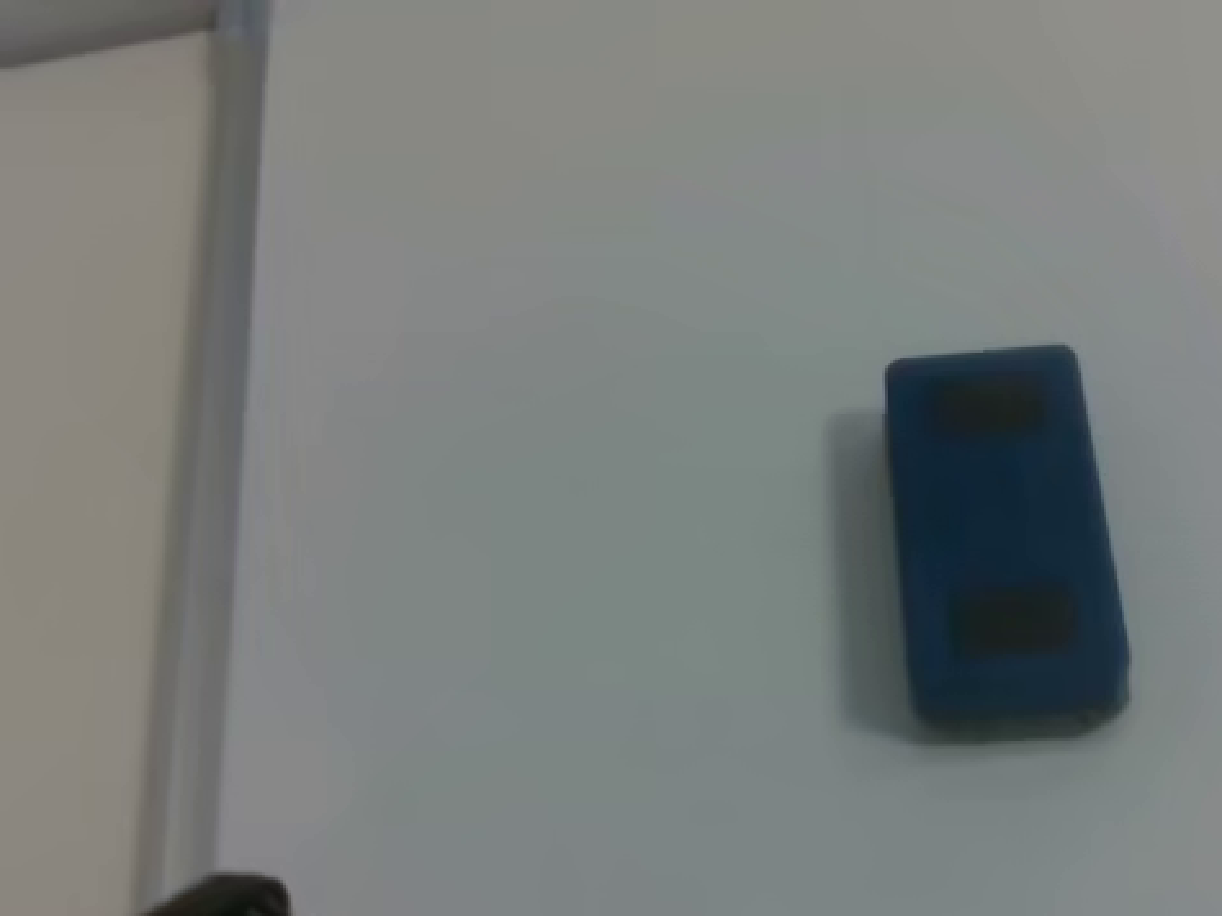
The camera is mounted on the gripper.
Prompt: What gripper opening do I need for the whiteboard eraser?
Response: 55 mm

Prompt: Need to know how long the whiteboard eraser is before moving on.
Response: 109 mm

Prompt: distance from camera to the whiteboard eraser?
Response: 403 mm

